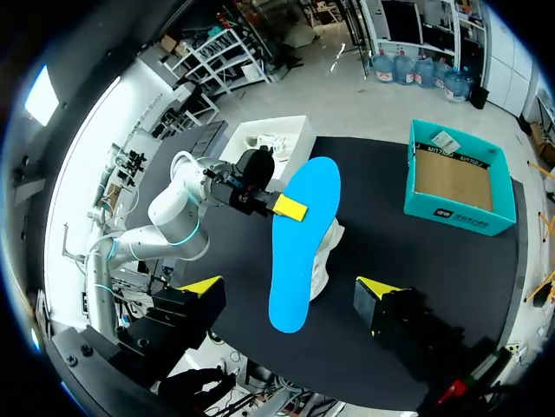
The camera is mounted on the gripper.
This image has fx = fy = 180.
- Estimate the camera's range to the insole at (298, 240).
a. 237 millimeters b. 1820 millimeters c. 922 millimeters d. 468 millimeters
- a. 237 millimeters
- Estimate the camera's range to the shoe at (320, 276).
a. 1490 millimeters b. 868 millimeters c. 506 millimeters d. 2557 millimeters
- c. 506 millimeters
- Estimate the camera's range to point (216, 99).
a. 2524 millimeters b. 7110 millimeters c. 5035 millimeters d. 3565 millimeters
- d. 3565 millimeters
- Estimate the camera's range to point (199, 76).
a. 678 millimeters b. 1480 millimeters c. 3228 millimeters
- c. 3228 millimeters
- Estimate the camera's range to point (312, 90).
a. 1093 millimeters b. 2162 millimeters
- b. 2162 millimeters
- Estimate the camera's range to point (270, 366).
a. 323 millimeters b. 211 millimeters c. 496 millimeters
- c. 496 millimeters
